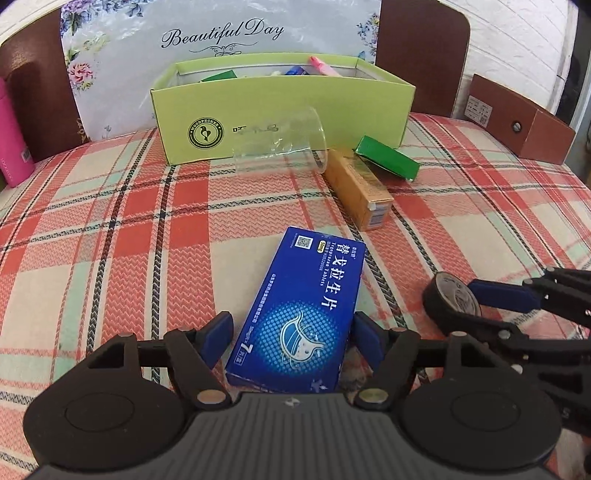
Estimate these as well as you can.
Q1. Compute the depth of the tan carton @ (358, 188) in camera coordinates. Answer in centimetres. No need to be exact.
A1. 20 centimetres.

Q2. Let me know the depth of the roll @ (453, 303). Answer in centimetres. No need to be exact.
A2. 15 centimetres.

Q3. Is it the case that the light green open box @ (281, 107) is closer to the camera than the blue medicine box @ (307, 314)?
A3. No.

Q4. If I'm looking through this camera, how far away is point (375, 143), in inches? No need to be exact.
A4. 9 inches.

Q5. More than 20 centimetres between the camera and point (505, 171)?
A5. Yes.

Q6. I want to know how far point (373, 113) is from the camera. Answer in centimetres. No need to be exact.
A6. 27 centimetres.

